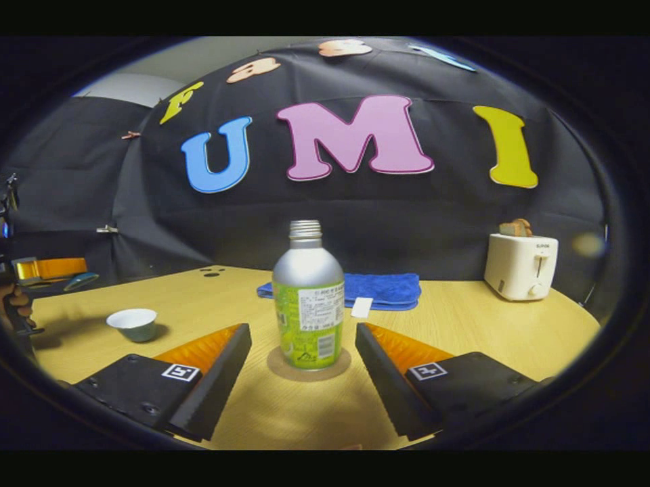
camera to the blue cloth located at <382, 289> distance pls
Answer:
Roughly 404 millimetres
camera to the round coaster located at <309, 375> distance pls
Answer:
Roughly 172 millimetres
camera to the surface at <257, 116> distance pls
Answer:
Roughly 474 millimetres
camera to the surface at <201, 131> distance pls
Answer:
Roughly 500 millimetres
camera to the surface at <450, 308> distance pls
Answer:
Roughly 328 millimetres
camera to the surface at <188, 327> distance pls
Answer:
Roughly 255 millimetres
